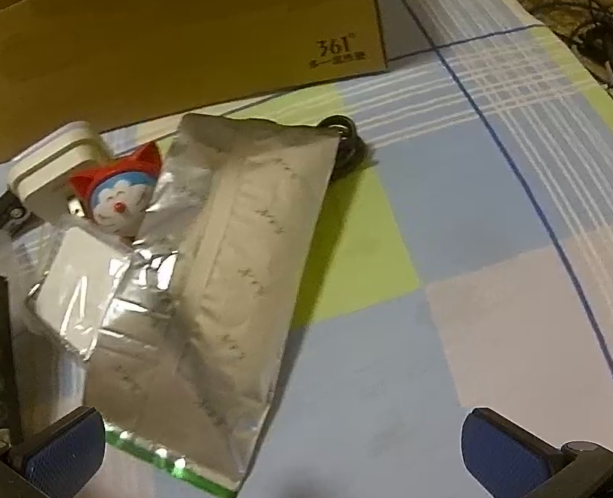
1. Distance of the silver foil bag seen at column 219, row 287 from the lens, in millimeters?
238 mm
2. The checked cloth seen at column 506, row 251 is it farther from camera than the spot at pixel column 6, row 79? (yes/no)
No
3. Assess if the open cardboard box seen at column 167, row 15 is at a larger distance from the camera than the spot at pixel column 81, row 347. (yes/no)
Yes
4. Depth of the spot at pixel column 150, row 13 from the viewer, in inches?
12.0 in
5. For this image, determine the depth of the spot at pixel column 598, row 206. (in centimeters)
26.9 cm
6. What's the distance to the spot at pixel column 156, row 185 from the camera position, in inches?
10.8 in
